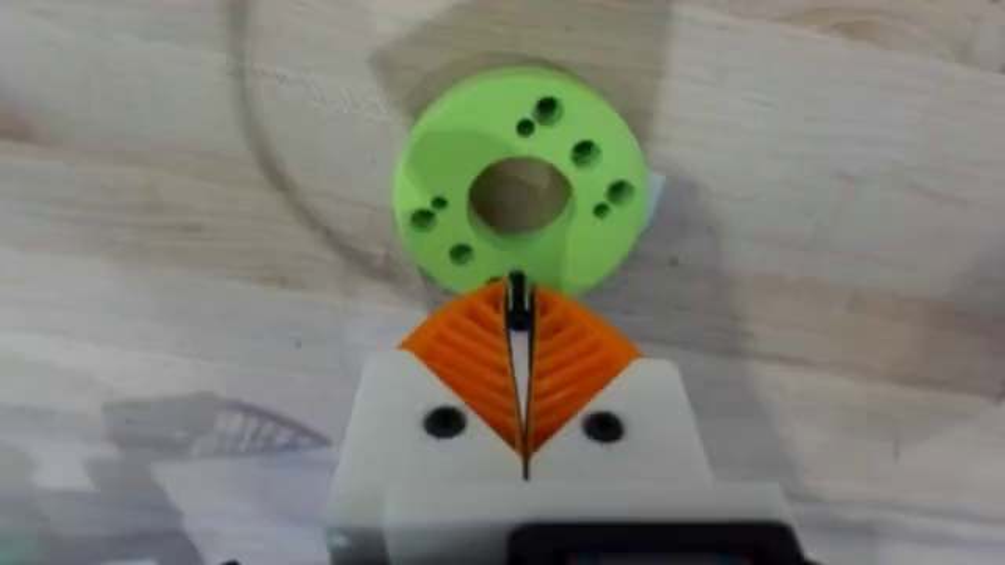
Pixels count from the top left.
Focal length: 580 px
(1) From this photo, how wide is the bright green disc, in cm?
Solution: 8.5 cm
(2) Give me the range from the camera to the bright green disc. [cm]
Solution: 18.5 cm
